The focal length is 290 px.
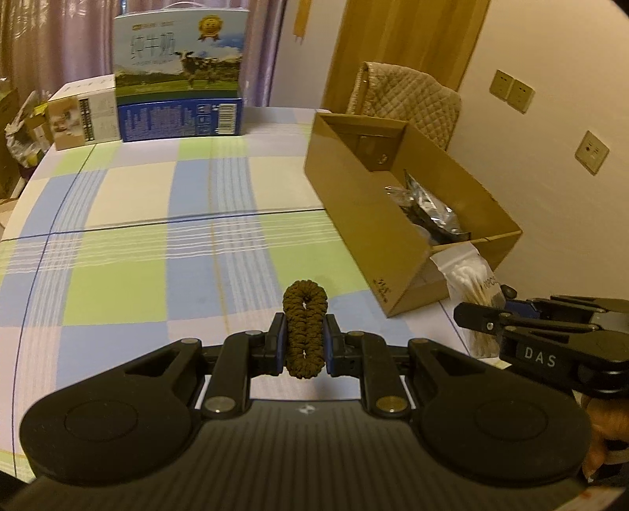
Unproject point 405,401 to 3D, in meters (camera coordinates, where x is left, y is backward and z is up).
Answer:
(-0.024, -0.060, -0.036)

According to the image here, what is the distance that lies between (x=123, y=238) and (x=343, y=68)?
2.408 ft

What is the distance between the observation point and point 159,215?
0.418 metres

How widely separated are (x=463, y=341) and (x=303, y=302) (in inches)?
12.13

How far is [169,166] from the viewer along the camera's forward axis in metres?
0.507

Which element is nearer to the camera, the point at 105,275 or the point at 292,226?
the point at 105,275

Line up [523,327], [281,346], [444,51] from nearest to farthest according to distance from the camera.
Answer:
[281,346], [523,327], [444,51]

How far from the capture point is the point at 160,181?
1.548 ft

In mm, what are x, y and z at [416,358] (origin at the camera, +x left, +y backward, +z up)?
(-35, -85, -35)

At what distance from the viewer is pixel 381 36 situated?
26.53 inches

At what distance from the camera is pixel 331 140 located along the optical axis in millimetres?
430

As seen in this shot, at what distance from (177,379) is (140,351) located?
0.265 meters

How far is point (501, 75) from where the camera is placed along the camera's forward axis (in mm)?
667

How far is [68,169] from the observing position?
1.463 feet

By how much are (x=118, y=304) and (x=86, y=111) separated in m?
0.466

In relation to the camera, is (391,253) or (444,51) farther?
(444,51)

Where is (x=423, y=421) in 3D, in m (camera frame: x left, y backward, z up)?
(-0.025, -0.052, -0.037)

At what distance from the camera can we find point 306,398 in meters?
0.278

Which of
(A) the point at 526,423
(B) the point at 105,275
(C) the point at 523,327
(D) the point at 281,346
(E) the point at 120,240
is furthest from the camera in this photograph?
(E) the point at 120,240

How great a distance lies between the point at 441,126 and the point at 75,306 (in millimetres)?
1112

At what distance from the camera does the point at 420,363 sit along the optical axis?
80 mm

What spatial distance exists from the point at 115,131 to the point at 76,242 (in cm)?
31.6

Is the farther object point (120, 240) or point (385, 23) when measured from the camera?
point (385, 23)
